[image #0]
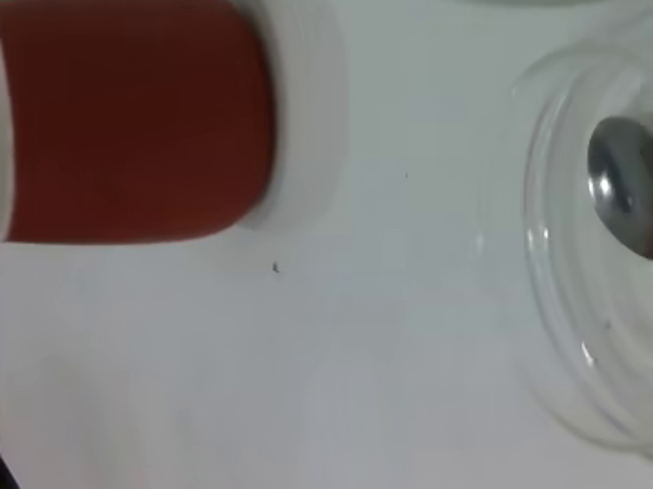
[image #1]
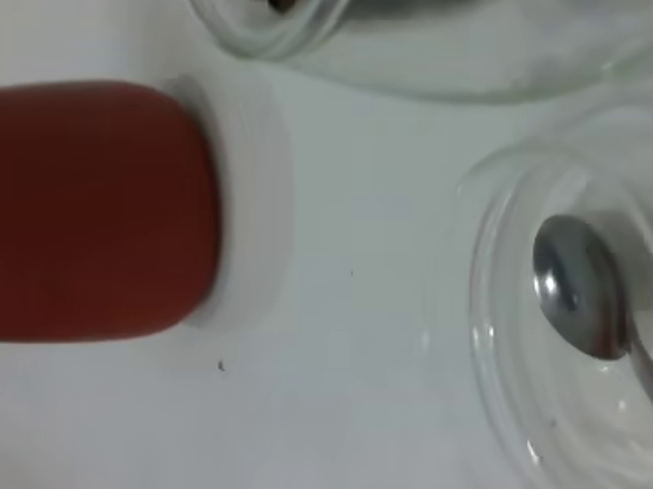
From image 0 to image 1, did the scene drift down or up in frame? down
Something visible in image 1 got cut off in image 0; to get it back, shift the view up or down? up
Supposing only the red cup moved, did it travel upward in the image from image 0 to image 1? no
